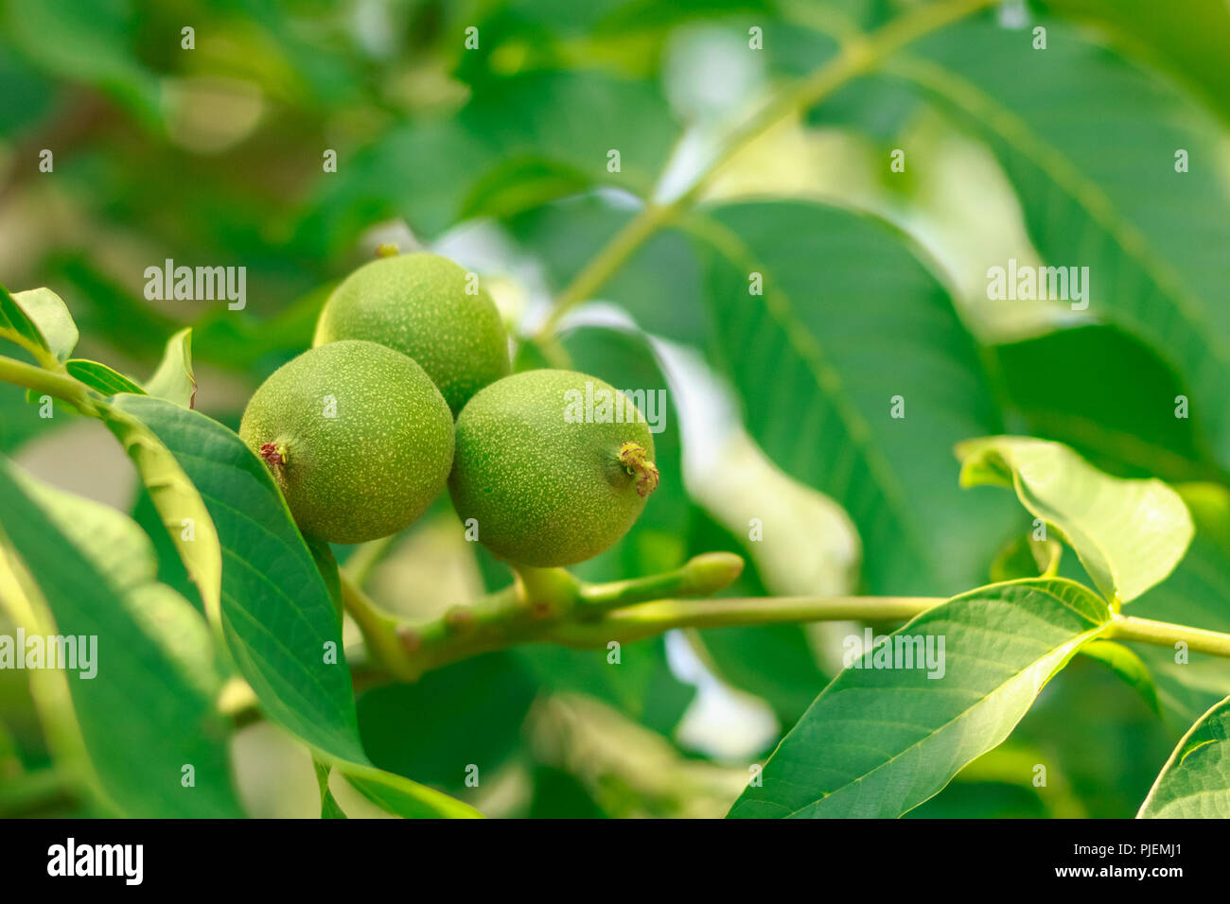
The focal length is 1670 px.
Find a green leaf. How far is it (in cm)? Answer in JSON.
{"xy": [259, 587], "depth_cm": 29.3}
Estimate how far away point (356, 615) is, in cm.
35.7
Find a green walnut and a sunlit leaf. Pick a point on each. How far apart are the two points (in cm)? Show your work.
Green walnut: at (352, 438), depth ≈ 33.0 cm
Sunlit leaf: at (925, 711), depth ≈ 31.4 cm
Difference in the image plane ≈ 12.1 cm
Depth difference = 33.0 - 31.4 = 1.6 cm
Straight-line distance = √(difference in the image plane² + depth difference²) = √(12.1² + 1.6²) = 12.2 cm
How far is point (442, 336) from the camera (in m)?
0.370
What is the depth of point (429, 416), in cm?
34.1
